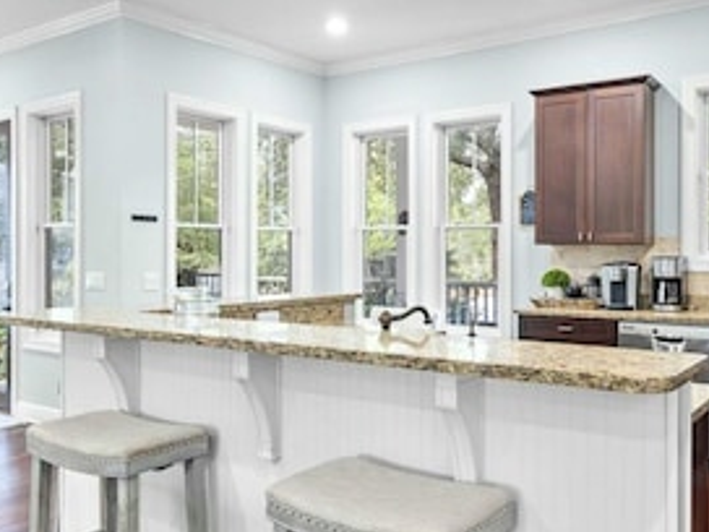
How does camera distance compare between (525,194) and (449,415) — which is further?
(525,194)

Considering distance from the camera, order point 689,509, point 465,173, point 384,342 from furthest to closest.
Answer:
point 465,173
point 384,342
point 689,509

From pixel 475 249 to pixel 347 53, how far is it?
1972mm

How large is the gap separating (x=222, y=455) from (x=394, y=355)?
0.91 m

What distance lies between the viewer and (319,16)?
5.38m

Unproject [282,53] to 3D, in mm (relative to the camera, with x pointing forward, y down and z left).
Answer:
(6270, -1758, 594)

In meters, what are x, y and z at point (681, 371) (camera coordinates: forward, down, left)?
(1.60, 0.22, -0.69)

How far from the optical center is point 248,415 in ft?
7.72

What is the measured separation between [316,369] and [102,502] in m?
1.02

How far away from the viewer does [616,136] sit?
4.96 meters

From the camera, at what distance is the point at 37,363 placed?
5.64 m

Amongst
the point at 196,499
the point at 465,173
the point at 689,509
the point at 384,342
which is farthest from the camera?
the point at 465,173

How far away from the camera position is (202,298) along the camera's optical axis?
132 inches

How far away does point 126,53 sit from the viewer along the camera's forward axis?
506 cm

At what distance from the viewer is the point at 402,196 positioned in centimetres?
633

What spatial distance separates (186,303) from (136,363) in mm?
620

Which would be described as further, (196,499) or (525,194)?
(525,194)

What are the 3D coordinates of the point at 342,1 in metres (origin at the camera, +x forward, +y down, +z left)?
(5.04, -1.76, 0.08)

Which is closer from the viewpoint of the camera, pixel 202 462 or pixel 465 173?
pixel 202 462

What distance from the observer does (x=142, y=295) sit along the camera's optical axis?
204 inches

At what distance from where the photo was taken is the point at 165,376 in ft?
8.55

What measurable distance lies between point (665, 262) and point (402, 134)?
7.88 feet

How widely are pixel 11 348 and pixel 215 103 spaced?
244 cm
